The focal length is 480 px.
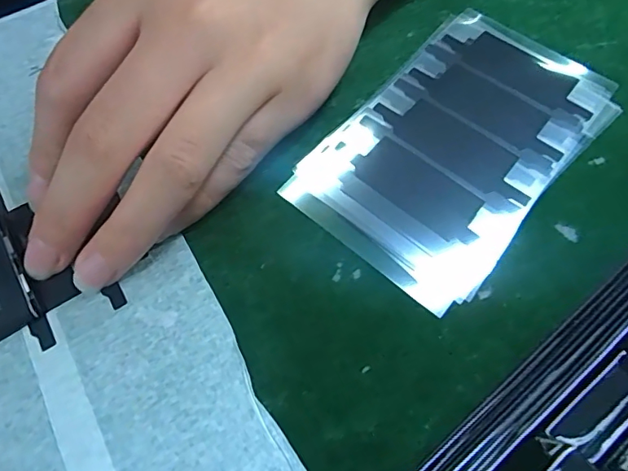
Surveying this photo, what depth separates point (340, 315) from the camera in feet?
0.45

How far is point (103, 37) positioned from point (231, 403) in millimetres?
105

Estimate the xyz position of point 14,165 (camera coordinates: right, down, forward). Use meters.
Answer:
(-0.100, -0.023, 0.155)

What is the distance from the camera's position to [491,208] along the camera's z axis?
0.15 metres

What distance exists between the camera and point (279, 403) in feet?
0.42

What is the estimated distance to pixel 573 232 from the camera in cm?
14.8

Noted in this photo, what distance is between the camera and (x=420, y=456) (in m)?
0.12

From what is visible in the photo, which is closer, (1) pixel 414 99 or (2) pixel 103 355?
(2) pixel 103 355

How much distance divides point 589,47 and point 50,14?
210 mm

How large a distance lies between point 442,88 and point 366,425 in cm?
11.2

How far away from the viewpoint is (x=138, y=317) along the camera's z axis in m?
0.14

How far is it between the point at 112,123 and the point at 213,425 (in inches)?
3.21

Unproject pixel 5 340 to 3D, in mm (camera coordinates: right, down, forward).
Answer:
(-86, 29, 134)

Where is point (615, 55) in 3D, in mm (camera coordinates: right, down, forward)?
(110, -66, 176)

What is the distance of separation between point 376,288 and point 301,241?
0.03 meters

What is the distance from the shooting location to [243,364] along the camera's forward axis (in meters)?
0.13

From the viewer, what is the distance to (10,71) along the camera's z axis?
0.17 m

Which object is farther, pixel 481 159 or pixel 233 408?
pixel 481 159

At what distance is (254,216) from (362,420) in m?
0.06

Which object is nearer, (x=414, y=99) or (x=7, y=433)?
(x=7, y=433)

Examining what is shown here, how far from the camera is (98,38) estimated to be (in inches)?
4.99
